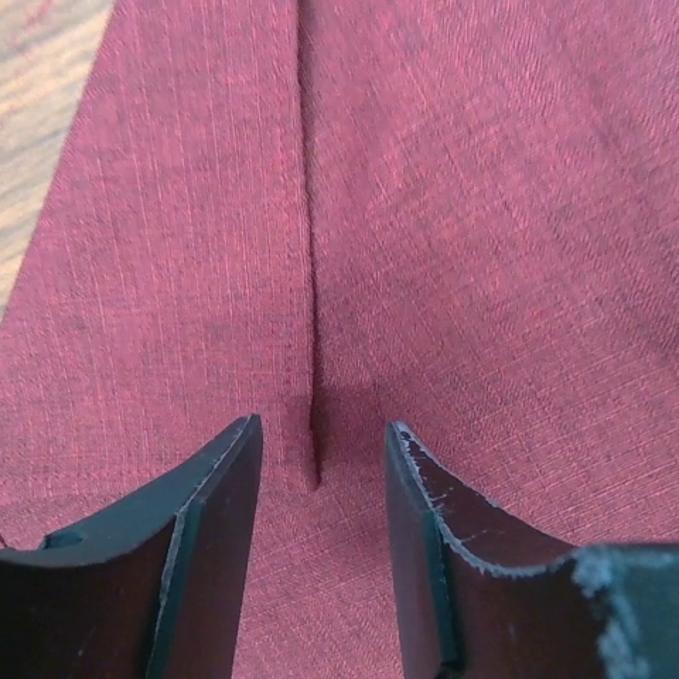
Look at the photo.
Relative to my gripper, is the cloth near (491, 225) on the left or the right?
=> right
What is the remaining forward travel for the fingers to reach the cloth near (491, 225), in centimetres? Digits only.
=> 4.4
